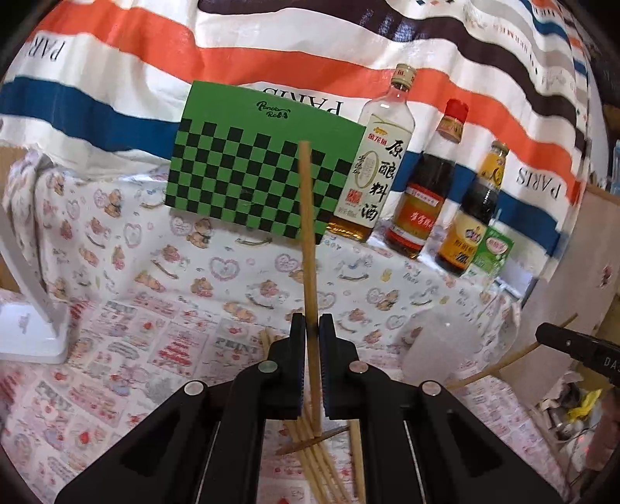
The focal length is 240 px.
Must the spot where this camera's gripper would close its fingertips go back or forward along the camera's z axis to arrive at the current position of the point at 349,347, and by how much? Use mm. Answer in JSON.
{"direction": "back", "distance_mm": 35}

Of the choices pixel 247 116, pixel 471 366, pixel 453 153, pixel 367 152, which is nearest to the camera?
pixel 247 116

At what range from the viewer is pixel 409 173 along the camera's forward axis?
11.92 inches

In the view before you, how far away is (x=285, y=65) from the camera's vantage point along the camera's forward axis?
0.760ft

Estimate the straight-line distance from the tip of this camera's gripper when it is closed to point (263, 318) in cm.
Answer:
19.7

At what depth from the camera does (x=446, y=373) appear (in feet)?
0.890

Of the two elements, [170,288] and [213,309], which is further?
[213,309]

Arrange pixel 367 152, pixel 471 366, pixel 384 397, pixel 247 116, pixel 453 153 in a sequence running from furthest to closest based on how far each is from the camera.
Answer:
pixel 471 366 > pixel 453 153 > pixel 367 152 > pixel 247 116 > pixel 384 397

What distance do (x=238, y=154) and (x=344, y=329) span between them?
271 mm

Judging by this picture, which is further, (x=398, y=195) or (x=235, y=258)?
(x=398, y=195)

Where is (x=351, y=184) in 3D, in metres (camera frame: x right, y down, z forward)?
(0.051, -0.089, 0.274)

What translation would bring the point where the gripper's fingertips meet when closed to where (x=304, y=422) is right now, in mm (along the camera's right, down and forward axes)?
(-4, 128, 67)

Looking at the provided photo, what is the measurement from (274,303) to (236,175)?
0.550 ft

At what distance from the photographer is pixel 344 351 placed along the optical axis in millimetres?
92

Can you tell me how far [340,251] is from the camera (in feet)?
0.915

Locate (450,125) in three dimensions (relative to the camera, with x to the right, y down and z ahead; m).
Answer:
(0.199, -0.188, 0.253)

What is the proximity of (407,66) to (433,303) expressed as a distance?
351 millimetres

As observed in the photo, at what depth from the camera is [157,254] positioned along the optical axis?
0.818 feet

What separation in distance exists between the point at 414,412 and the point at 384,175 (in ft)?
0.866

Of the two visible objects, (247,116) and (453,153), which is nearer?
(247,116)

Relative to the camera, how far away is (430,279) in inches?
12.40

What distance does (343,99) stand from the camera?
29.9 centimetres

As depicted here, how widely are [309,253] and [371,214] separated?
0.200 meters

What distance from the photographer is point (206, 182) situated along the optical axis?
205 mm

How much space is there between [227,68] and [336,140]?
0.176 meters

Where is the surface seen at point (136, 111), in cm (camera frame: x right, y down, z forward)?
(-20.7, -17.7, 18.8)

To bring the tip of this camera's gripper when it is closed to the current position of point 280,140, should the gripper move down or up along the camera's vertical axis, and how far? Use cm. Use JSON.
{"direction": "up", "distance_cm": 14.1}
